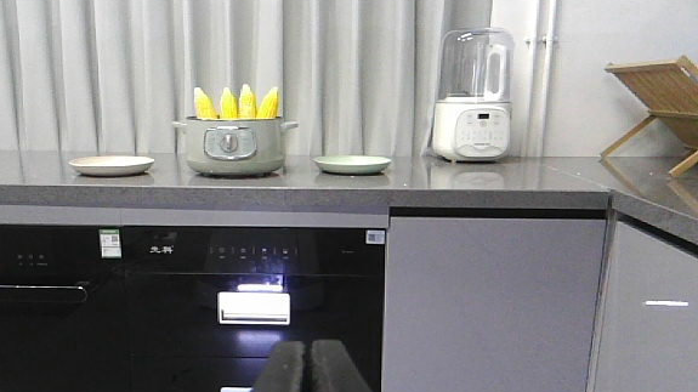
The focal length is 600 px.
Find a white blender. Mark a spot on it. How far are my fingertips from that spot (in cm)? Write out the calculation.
Where the fingertips would meet: at (312, 383), depth ≈ 12.0 cm
White blender: at (475, 97), depth ≈ 168.9 cm
Forward = object depth − fingertip depth = 168.9 − 12.0 = 156.9 cm
Right of the fingertips ≈ 45.5 cm
Down from the fingertips ≈ -41.2 cm
Straight-line distance = √(forward² + right² + down²) = √(156.9² + 45.5² + (-41.2)²) = 168.5 cm
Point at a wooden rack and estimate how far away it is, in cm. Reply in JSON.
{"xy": [654, 97], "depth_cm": 166.4}
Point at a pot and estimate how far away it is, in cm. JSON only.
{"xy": [234, 146], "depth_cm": 136.3}
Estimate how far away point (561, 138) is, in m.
1.868
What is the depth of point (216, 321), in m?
1.382
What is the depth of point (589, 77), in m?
1.821
